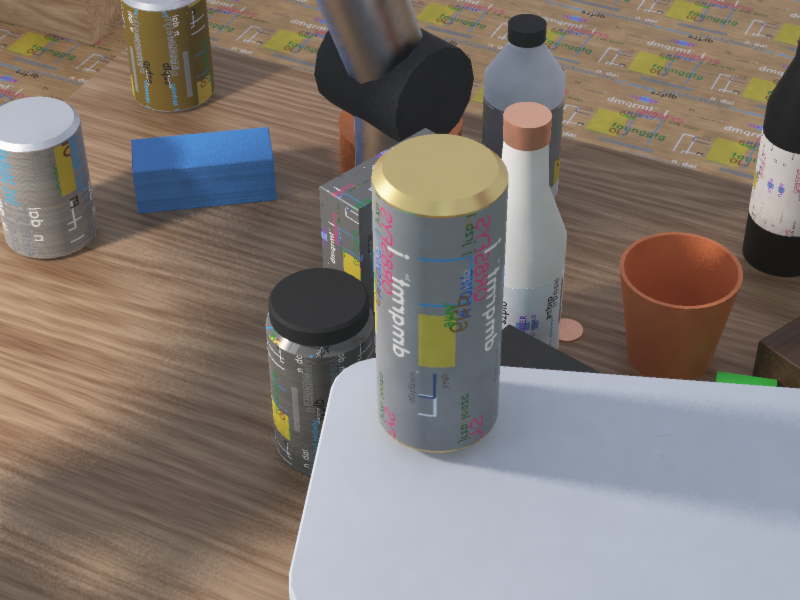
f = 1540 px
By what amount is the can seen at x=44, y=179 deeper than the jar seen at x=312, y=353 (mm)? 208 mm more distance.
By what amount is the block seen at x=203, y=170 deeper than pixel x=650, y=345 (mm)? 166 mm more distance.
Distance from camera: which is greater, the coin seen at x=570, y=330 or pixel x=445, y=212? Probably the coin seen at x=570, y=330.
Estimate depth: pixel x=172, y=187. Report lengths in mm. Roughly 1259 mm.
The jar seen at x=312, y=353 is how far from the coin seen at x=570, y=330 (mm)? 261 mm or so.
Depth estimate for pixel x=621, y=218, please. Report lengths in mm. Close to 1261 mm.
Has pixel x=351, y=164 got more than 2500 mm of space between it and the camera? no
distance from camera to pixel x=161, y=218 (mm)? I'd say 1266 mm.
